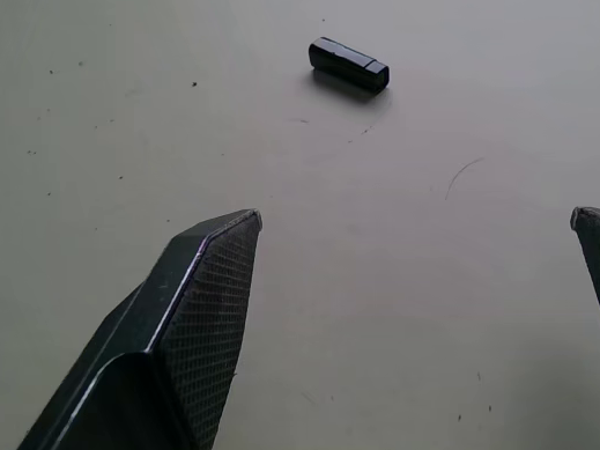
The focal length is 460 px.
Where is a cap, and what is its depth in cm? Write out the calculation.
Position in the image: (348, 66)
Opposite edges: (309, 48), (389, 82)
Apparent size = √((389 - 309)² + (82 - 48)²) = 87 px
Actual size ≈ 3.4 cm
Distance from the camera = focal length · actual size / apparent size = 460 · 3.4 / 87 = 18.0 cm
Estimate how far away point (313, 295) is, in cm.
11.7
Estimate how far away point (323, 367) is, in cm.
10.5
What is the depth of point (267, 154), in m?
0.16
